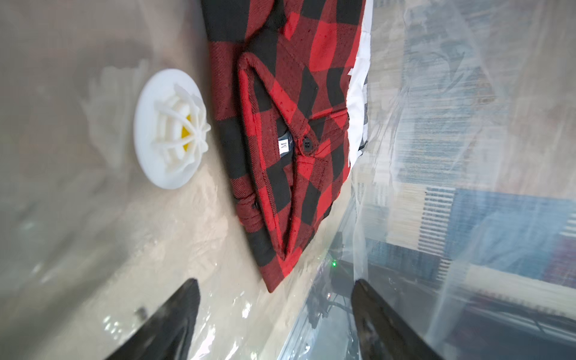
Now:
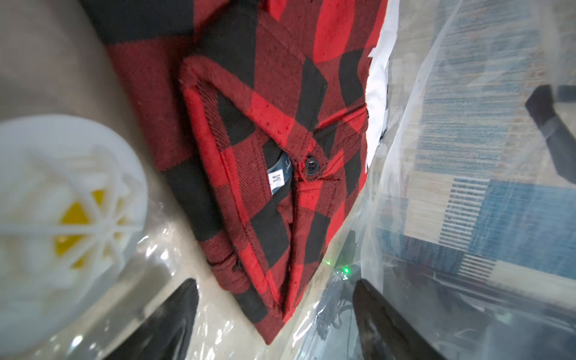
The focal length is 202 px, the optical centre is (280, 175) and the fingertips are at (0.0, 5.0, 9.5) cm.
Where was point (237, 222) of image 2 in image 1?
[259, 166]
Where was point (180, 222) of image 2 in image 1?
[220, 166]
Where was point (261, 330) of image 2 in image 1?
[265, 275]
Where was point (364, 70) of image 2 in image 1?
[345, 83]
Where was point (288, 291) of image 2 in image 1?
[289, 238]
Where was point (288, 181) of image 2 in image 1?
[290, 152]
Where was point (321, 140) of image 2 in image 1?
[314, 127]
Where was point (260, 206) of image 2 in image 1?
[272, 161]
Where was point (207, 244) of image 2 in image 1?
[237, 182]
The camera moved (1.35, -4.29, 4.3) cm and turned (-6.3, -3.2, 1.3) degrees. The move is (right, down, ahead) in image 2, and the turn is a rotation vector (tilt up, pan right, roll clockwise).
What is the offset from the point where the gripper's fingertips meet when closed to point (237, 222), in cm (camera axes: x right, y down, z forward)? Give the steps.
Same point in image 1: (259, 166)
Lens distortion: small
Without the rotation = (259, 166) rotated by (6.3, 3.2, -1.3) degrees = (270, 144)
Parallax in y = 144 − 222 = -78 px
Pixels from centre = 144 − 175 = -31 px
Depth = (focal length × move down − pixels from centre × move ahead) / parallax = (202 × (-4.29) − (-31) × 4.3) / (-78) = (-866.58 − (-133.3)) / (-78) = -733.28 / (-78) = 9.4 cm
Right of the camera = (x − centre x) × depth / focal length = (237 − 280) × 9.4 / 202 = -2.0 cm
Down from the camera = (y − centre y) × depth / focal length = (222 − 175) × 9.4 / 202 = 2.2 cm
From the fingertips = (right, down, depth) − fingertips = (-2.0, 2.2, 9.4) − (0.0, 5.0, 9.5) = (-2.0, -2.8, -0.1) cm
Between the fingers? no
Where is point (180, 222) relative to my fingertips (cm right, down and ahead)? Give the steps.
Same point in image 1: (220, 166)
Lens distortion: small
Without the rotation = (220, 166) rotated by (6.3, 3.2, -1.3) degrees = (231, 145)
Parallax in y = 145 − 222 = -77 px
Pixels from centre = 145 − 175 = -30 px
Depth = (focal length × move down − pixels from centre × move ahead) / parallax = (202 × (-4.29) − (-30) × 4.3) / (-77) = (-866.58 − (-129)) / (-77) = -737.58 / (-77) = 9.6 cm
Right of the camera = (x − centre x) × depth / focal length = (180 − 280) × 9.6 / 202 = -4.8 cm
Down from the camera = (y − centre y) × depth / focal length = (222 − 175) × 9.6 / 202 = 2.2 cm
From the fingertips = (right, down, depth) − fingertips = (-4.8, 2.2, 9.6) − (0.0, 5.0, 9.5) = (-4.8, -2.8, 0.1) cm
Between the fingers? no
